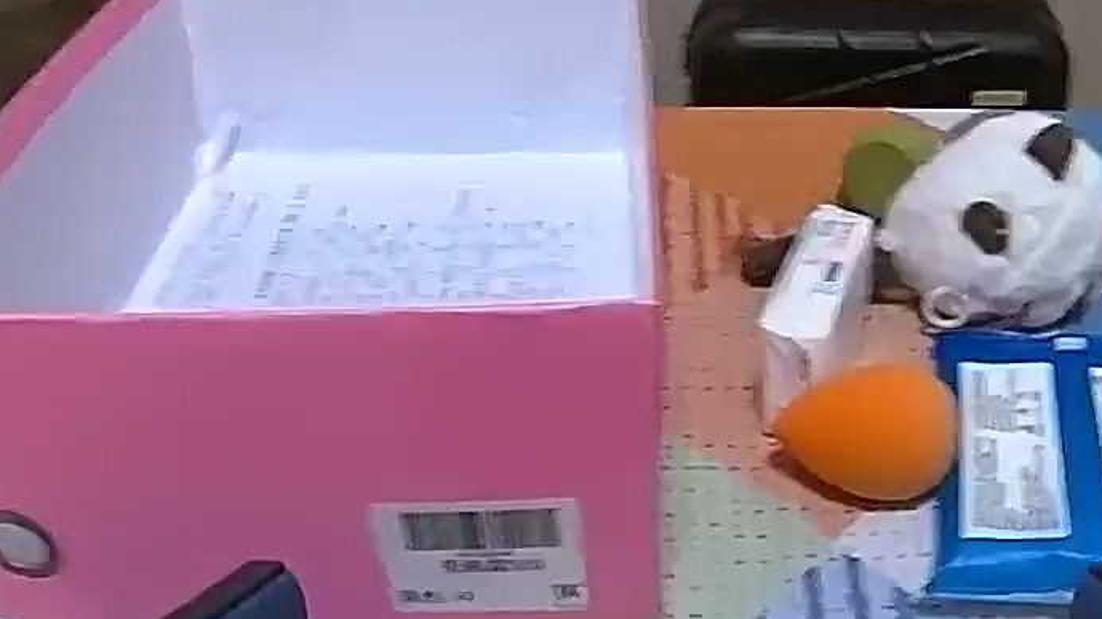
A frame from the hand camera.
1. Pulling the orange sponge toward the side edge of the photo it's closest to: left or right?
right
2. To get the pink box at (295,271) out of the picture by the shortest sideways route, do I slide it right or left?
left
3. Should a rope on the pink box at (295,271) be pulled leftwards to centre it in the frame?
no
